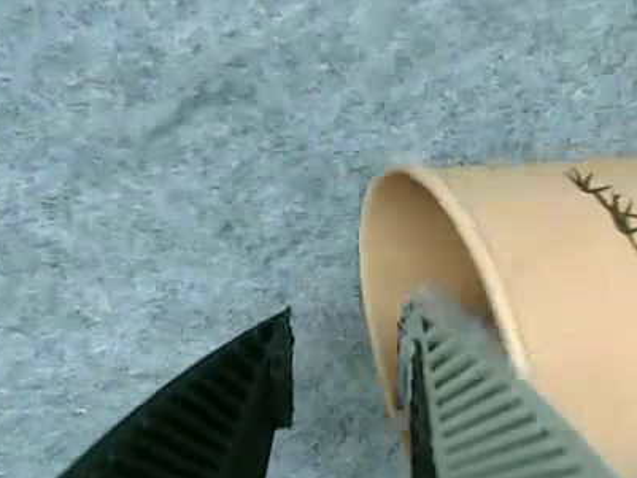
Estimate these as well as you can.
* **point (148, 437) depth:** 9.9 cm.
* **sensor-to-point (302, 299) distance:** 17.2 cm.
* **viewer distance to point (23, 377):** 17.3 cm.
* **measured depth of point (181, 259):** 16.0 cm.
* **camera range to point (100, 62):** 13.0 cm.
